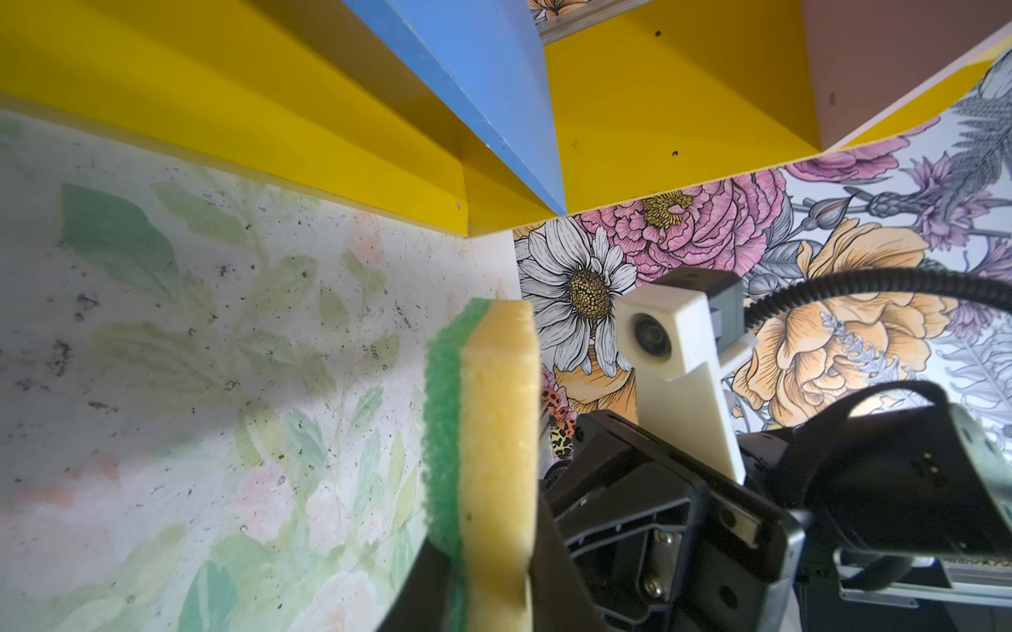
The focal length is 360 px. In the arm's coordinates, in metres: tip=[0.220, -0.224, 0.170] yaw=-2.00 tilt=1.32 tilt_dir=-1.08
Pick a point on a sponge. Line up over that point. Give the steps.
Sponge: pixel (493, 466)
Going straight down, the gripper lands at: (139, 499)
Gap right in the picture ≈ -0.034 m, after correcting for the viewing angle (in raw pixels, the point is right of the landing spot)
Gap up in the picture ≈ 0.010 m
Picture right, in the arm's axes = (cos(yaw), sin(yaw)) = (cos(-2.00), sin(-2.00)) = (-0.416, -0.909)
Picture up, in the arm's axes = (-sin(yaw), cos(yaw)) = (0.909, -0.416)
Move = gap right × picture right + gap up × picture up = -0.034 × (-0.416, -0.909) + 0.010 × (0.909, -0.416) = (0.023, 0.027) m
New position = tip + move = (0.220, -0.224) + (0.023, 0.027) = (0.243, -0.197) m
Length of the move = √(0.023² + 0.027²) = 0.035 m
Already lined up (within 0.02 m)? 0.035 ≥ 0.02, so no
